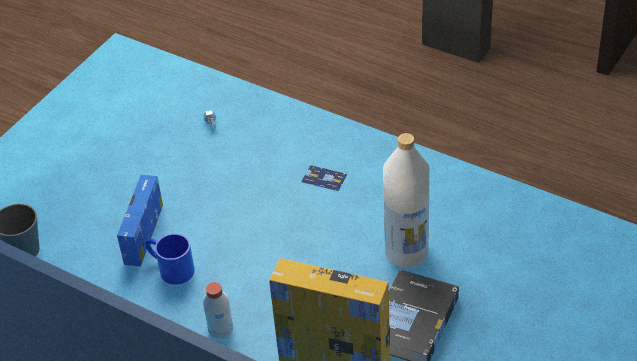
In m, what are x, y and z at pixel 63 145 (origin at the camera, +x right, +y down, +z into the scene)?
(-0.571, -0.078, 2.884)

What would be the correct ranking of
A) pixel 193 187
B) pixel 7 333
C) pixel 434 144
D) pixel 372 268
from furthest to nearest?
pixel 434 144, pixel 193 187, pixel 372 268, pixel 7 333

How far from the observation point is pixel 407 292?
2.484 m

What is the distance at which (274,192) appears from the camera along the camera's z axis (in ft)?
9.006

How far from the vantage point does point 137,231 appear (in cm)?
256.8

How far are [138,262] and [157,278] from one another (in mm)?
53

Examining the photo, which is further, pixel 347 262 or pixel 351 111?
pixel 351 111

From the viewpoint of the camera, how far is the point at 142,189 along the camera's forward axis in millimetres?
2647

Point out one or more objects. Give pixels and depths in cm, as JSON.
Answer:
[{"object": "mug", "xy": [173, 258], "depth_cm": 261.8}, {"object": "cup", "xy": [19, 228], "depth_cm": 266.3}]

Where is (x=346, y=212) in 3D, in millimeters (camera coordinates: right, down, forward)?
(59, 67, 2692)

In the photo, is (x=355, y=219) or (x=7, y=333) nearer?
(x=7, y=333)

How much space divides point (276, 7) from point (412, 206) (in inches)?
75.45

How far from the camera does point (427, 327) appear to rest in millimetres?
2422

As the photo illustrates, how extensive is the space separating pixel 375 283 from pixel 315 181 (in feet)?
2.018

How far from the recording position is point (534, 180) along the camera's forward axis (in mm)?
3613

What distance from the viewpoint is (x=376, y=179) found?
2756 mm

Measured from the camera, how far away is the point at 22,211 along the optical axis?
2637 millimetres

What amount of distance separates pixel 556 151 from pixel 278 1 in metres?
1.119
